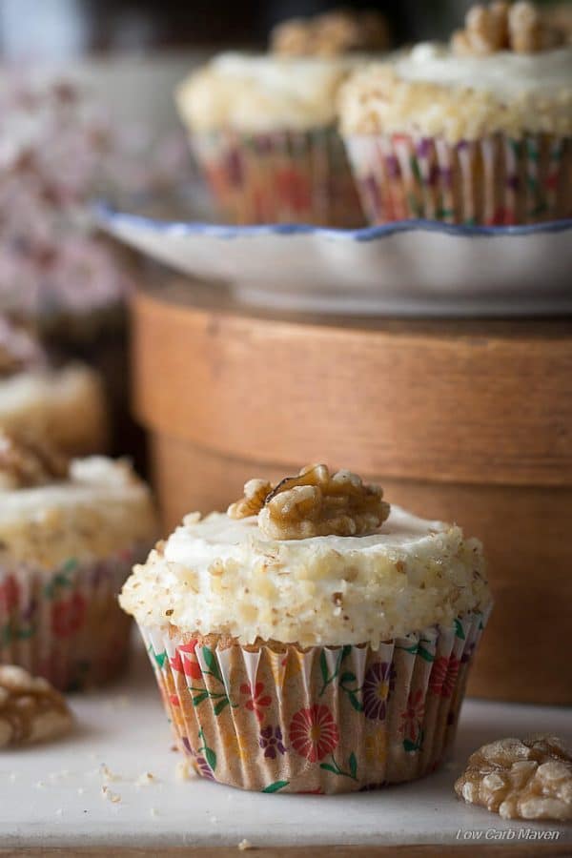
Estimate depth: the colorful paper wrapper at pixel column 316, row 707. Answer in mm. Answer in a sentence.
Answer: The distance between the lens and the colorful paper wrapper at pixel column 316, row 707 is 385 mm.
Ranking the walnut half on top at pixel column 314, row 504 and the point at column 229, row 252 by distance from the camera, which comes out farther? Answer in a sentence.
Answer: For the walnut half on top at pixel column 314, row 504 versus the point at column 229, row 252, the deeper object is the point at column 229, row 252.
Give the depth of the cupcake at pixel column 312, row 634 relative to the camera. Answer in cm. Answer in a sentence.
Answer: Seen from the camera, the cupcake at pixel column 312, row 634 lies at a depth of 37.7 cm.
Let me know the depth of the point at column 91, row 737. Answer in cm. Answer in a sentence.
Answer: Along the camera's viewing axis, the point at column 91, row 737 is 43.3 cm out.
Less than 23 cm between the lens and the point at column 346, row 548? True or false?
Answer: False
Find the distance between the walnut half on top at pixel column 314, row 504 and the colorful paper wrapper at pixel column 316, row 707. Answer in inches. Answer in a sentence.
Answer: The direct distance between the walnut half on top at pixel column 314, row 504 and the colorful paper wrapper at pixel column 316, row 707 works out to 1.5 in.
